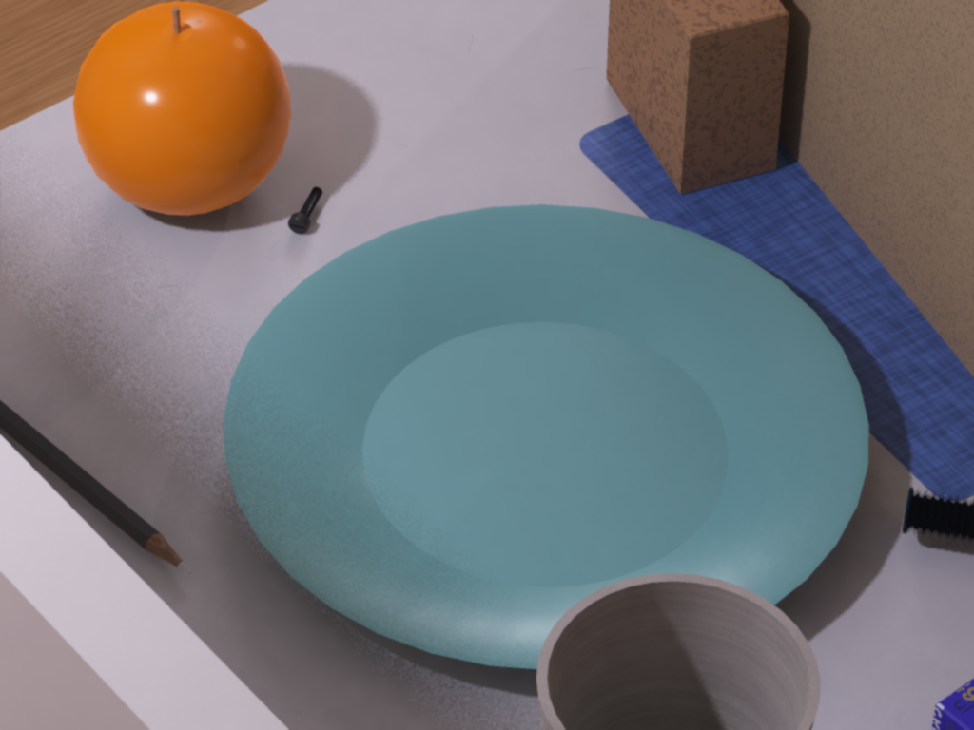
Question: What's the depth of point 697,71 in this frame, in m? Digits only.
Answer: 1.24

Question: Say the depth of the box at pixel 701,83. Answer in m. Digits only.
Answer: 1.25

Question: From this vantage point, how far off is the plate at pixel 539,425, in m? Digits only.
Answer: 1.20

